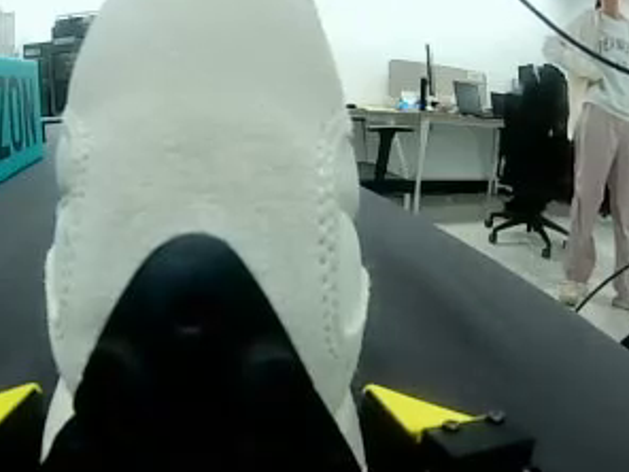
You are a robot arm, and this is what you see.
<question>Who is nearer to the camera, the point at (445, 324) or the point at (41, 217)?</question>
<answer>point at (445, 324)</answer>
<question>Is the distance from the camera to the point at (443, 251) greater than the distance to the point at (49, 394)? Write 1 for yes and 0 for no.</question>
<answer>1</answer>
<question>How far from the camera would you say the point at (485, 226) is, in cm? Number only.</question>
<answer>301</answer>
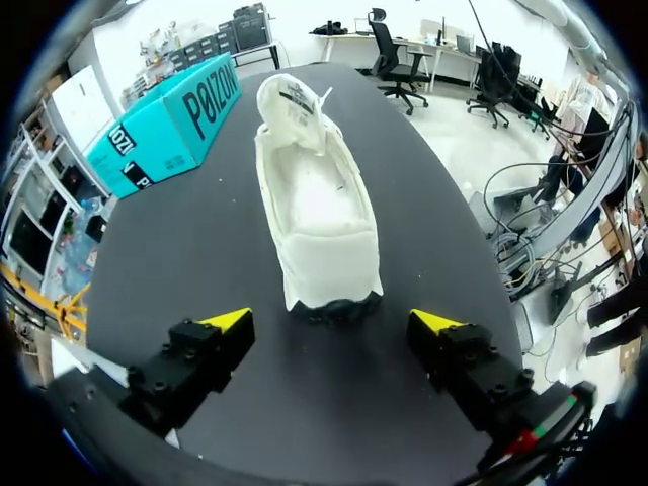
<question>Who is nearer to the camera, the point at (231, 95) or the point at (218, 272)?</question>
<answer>point at (218, 272)</answer>
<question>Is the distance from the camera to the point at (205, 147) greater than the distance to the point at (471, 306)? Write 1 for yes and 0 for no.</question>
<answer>1</answer>
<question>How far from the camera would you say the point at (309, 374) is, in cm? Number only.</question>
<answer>17</answer>
